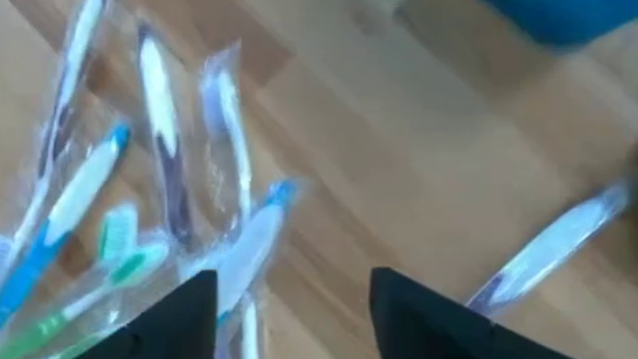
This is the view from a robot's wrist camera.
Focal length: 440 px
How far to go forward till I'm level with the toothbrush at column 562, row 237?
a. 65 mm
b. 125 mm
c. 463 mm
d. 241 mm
a

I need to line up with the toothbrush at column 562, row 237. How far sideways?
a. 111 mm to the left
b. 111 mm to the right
b

